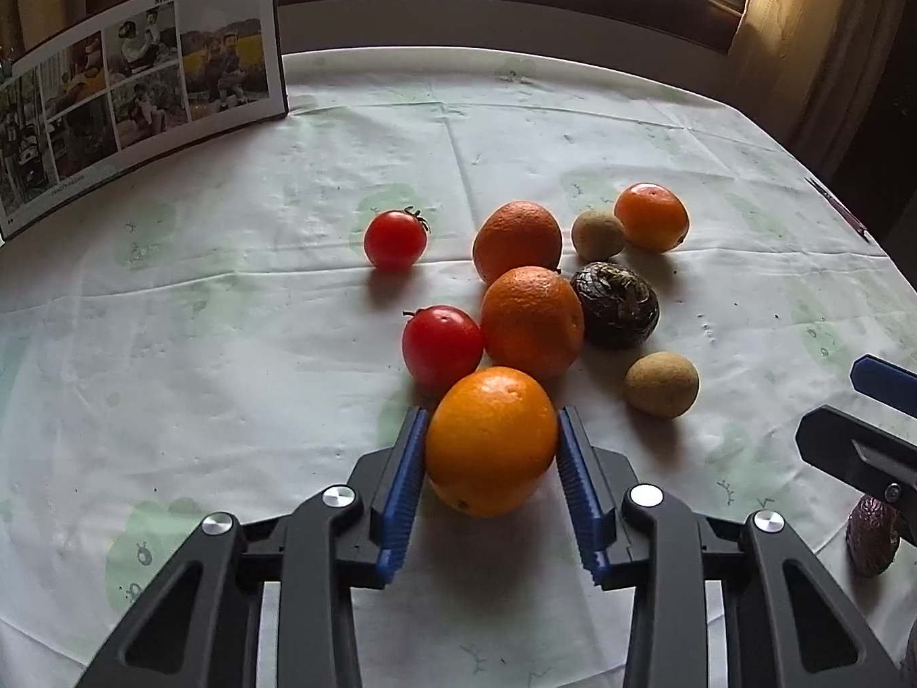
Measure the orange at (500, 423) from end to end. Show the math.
Real size: about 4.2 cm
Opposite edges: (452, 506), (528, 376)
Size in pixels = sqrt((528 - 452)^2 + (506 - 376)^2) = 151 px
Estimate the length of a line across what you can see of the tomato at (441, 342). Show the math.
Real size: about 2.7 cm
Opposite edges: (407, 367), (474, 320)
Size in pixels = sqrt((474 - 407)^2 + (367 - 320)^2) = 82 px
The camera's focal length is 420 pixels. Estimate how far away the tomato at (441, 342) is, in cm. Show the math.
Depth = focal length * real size / size in pixels = 420 * 2.7 / 82 = 13.8 cm
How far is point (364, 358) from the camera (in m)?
0.150
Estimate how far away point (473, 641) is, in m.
0.092
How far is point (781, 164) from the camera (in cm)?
37.7
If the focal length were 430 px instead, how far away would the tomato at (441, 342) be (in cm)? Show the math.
Depth = focal length * real size / size in pixels = 430 * 2.7 / 82 = 14.2 cm
